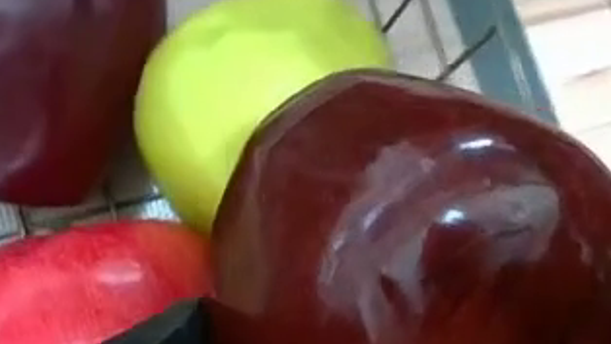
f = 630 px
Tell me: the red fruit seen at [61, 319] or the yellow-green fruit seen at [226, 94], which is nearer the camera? The red fruit.
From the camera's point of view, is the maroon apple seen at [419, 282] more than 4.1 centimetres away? Yes.
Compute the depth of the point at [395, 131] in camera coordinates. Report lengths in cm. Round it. Around 9 centimetres.
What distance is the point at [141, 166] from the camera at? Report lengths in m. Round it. Around 0.22 metres.
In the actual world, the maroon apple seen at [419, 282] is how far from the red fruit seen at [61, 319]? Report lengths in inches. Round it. Around 3 inches.
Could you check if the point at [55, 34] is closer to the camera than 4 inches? No.
